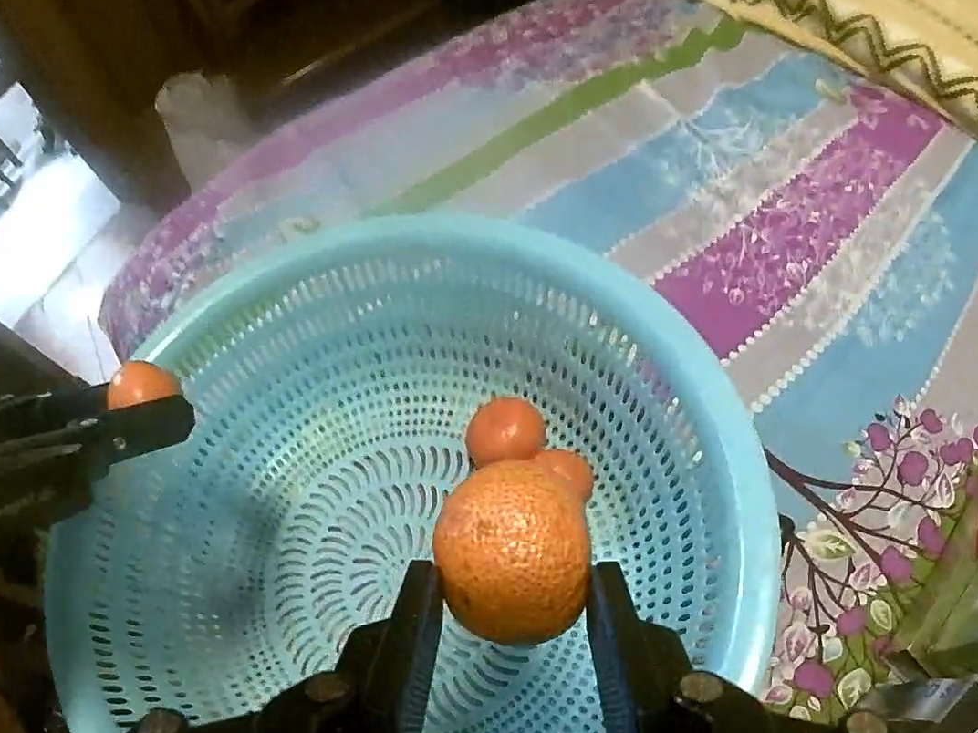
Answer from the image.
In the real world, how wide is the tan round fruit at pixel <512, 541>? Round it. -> Approximately 3 centimeters
